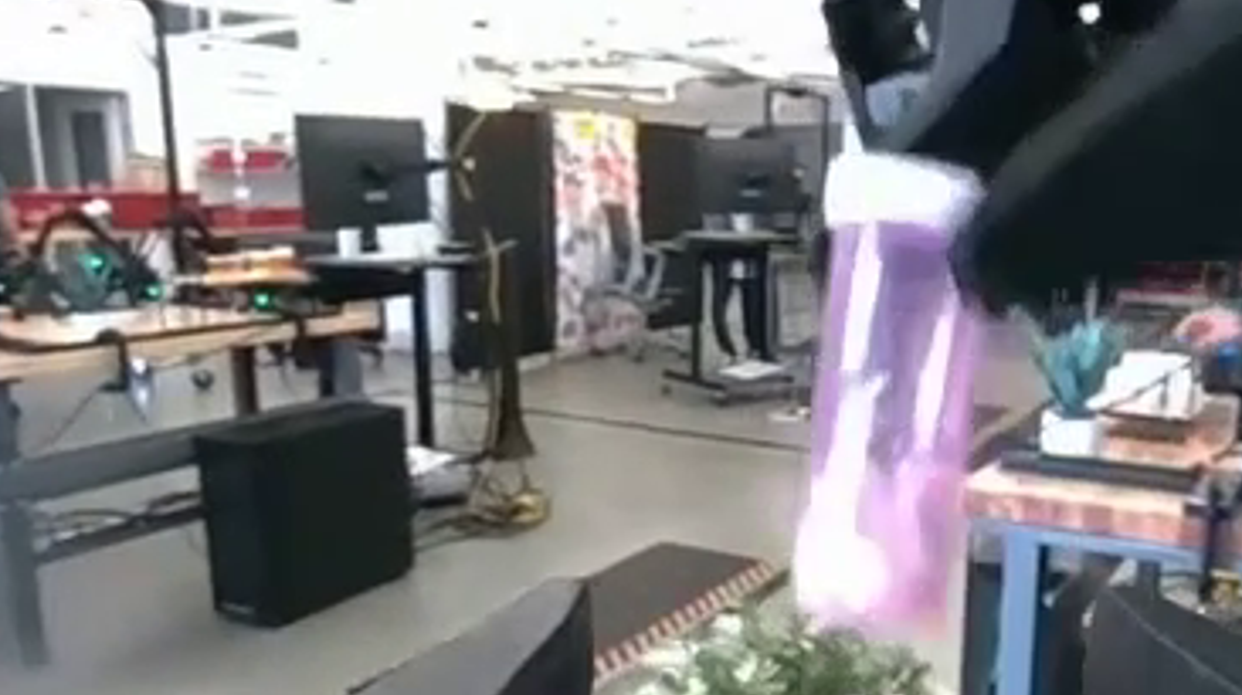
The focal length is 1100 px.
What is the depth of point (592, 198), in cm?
592.6
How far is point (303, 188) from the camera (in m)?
3.784
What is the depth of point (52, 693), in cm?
274.2
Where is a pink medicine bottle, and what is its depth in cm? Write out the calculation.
Location: (880, 391)
Edges: (870, 634), (915, 161)
Apparent size = sqrt((915 - 870)^2 + (634 - 161)^2) = 475 px
Physical size ≈ 4.6 cm
Distance from the camera = focal length * physical size / apparent size = 1100 * 4.6 / 475 = 10.7 cm
